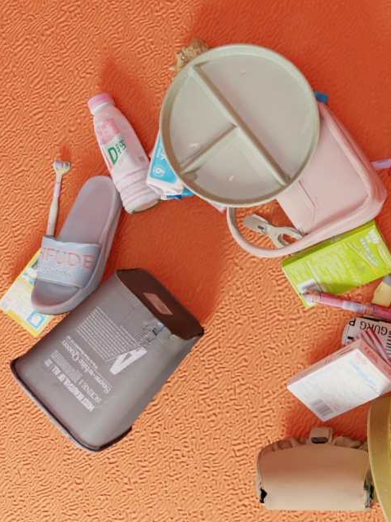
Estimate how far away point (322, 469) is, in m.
1.060
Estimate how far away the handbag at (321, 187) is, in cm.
110.5
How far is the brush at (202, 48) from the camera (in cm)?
115.6
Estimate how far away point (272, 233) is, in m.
1.153
